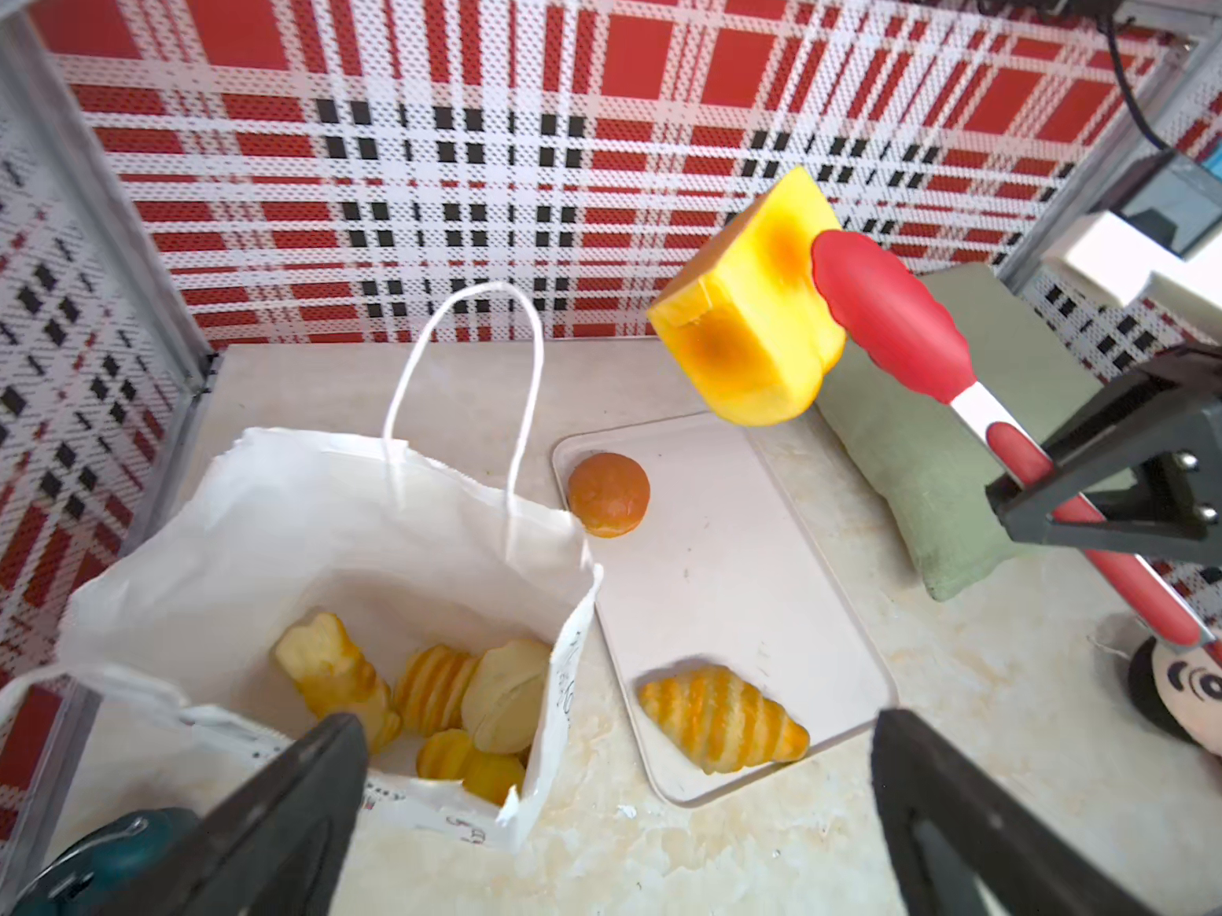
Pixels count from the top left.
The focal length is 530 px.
Input: How wide is the round brown bun located at (609,481) where the fingers would close on it?
Output: Approx. 3.5 in
Input: How far do you reckon the white paper bag located at (321,520) is from the striped croissant located at (735,730)?
Output: Approx. 14.0 in
